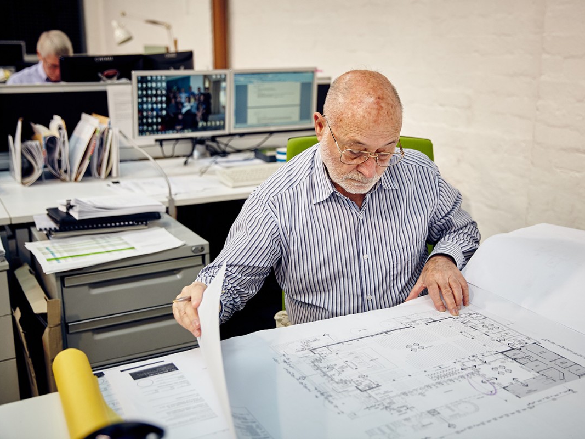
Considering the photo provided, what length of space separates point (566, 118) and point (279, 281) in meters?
1.29

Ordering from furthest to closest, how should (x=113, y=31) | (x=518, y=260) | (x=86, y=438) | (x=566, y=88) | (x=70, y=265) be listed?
(x=113, y=31)
(x=566, y=88)
(x=70, y=265)
(x=518, y=260)
(x=86, y=438)

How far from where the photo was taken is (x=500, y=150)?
2.46 meters

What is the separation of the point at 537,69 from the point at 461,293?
4.54 ft

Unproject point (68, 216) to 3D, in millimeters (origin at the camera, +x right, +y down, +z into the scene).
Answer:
(-723, -10, 1957)

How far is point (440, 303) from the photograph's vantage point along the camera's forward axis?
47.9 inches

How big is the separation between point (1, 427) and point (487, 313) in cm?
87

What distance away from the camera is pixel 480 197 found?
8.61 feet

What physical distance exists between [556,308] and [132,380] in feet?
2.61

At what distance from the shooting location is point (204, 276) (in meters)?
1.22

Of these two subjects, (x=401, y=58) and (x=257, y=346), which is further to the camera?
(x=401, y=58)

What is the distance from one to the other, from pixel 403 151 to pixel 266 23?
317cm

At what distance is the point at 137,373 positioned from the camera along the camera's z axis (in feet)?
3.15

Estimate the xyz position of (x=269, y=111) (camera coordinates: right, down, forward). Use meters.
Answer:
(-0.12, -0.54, 3.01)

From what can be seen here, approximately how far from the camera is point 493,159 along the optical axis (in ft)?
8.25

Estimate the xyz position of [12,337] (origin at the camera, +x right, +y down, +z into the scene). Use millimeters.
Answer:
(-823, 348, 1789)

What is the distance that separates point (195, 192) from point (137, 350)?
0.72 m

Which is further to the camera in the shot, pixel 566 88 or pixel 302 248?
pixel 566 88

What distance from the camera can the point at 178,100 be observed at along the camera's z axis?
2789 millimetres

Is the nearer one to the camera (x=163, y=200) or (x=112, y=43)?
(x=163, y=200)

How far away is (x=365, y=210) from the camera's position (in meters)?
1.46

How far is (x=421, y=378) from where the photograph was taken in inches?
36.6

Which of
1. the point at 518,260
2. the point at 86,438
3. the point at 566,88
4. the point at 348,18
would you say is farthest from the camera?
the point at 348,18
